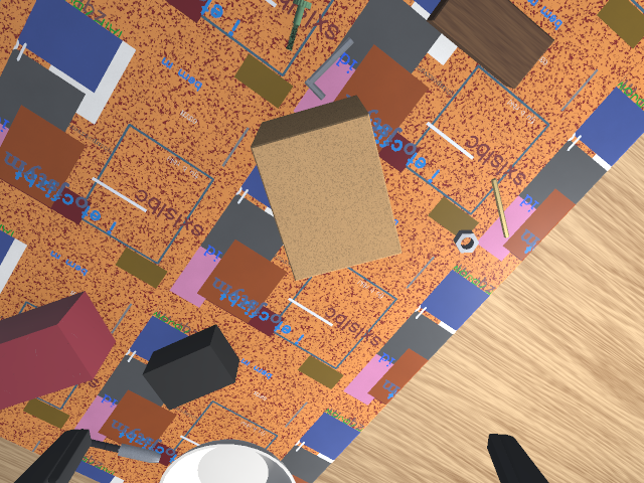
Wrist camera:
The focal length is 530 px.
Prompt: which of the spot at column 187, row 211 and the block located at column 493, row 35 does the camera see from farther away
(a) the block located at column 493, row 35
(b) the spot at column 187, row 211
Response: (b)

Prompt: which of the nut located at column 467, row 247 and the bolt located at column 297, row 20 does the camera see from farther away
(a) the bolt
(b) the nut
Response: (b)

Prompt: which of the hex key located at column 326, row 66 and the box located at column 326, row 187 does the camera see from farther away
(a) the box
(b) the hex key
Response: (b)

Prompt: which of the spot at column 5, row 330 and the spot at column 154, row 12 does the camera see from farther away
(a) the spot at column 154, row 12
(b) the spot at column 5, row 330
Response: (b)

Prompt: which of the spot at column 533, row 433 and the spot at column 524, row 214 does the camera see from farther away
(a) the spot at column 533, row 433
(b) the spot at column 524, row 214
Response: (a)

